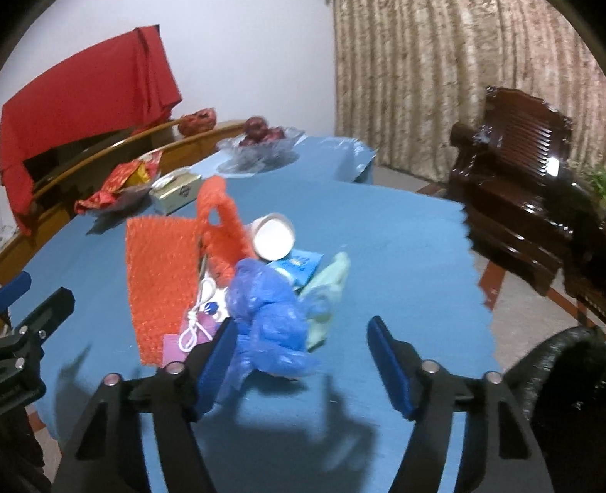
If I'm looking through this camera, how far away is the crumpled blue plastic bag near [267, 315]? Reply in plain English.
In this image, the depth of the crumpled blue plastic bag near [267, 315] is roughly 13.5 cm.
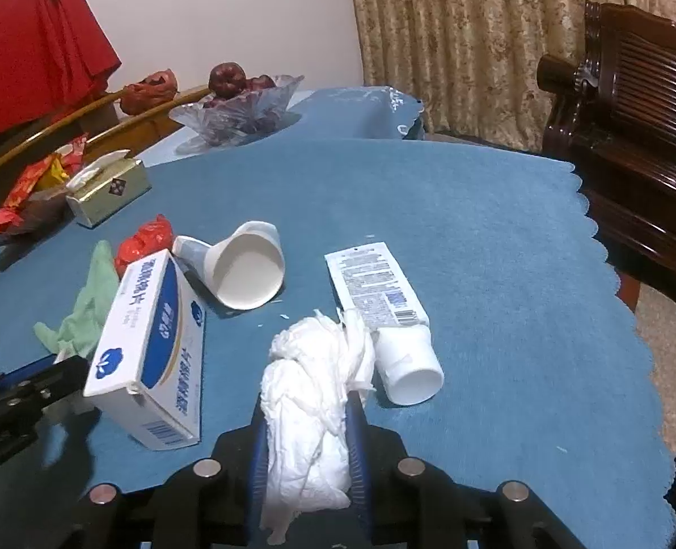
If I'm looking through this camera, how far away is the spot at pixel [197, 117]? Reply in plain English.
In this image, the depth of the spot at pixel [197, 117] is roughly 52.6 cm.
